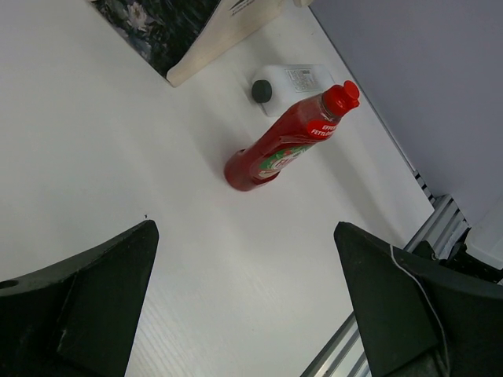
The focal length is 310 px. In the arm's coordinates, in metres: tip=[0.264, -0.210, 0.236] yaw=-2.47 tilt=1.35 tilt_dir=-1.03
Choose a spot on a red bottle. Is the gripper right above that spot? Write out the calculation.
Red bottle: pixel (310, 122)
Spot straight below the gripper: (143, 288)
Offset right in the image ≈ 0.106 m
Offset up in the image ≈ 0.153 m
Image right, in the arm's axes = (cos(yaw), sin(yaw)) = (cos(-2.47), sin(-2.47)) = (-0.783, -0.622)
Image up, in the arm's axes = (-sin(yaw), cos(yaw)) = (0.622, -0.783)
Move = offset right * image right + offset up * image up = 0.106 * (-0.783, -0.622) + 0.153 * (0.622, -0.783) = (0.012, -0.186) m
Target = tip + move = (0.264, -0.210) + (0.012, -0.186) = (0.276, -0.396) m
Distance to move = sqrt(0.012^2 + (-0.186)^2) = 0.186 m
Lined up (within 0.02 m)? 0.186 >= 0.02, so no
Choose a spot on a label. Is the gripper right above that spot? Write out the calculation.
Label: pixel (304, 82)
Spot straight below the gripper: (143, 288)
Offset right in the image ≈ 0.201 m
Offset up in the image ≈ 0.352 m
Image right, in the arm's axes = (cos(yaw), sin(yaw)) = (cos(-2.47), sin(-2.47)) = (-0.783, -0.622)
Image up, in the arm's axes = (-sin(yaw), cos(yaw)) = (0.622, -0.783)
Move = offset right * image right + offset up * image up = 0.201 * (-0.783, -0.622) + 0.352 * (0.622, -0.783) = (0.062, -0.401) m
Target = tip + move = (0.264, -0.210) + (0.062, -0.401) = (0.326, -0.611) m
Distance to move = sqrt(0.062^2 + (-0.401)^2) = 0.406 m
Lined up (within 0.02 m)? 0.406 >= 0.02, so no
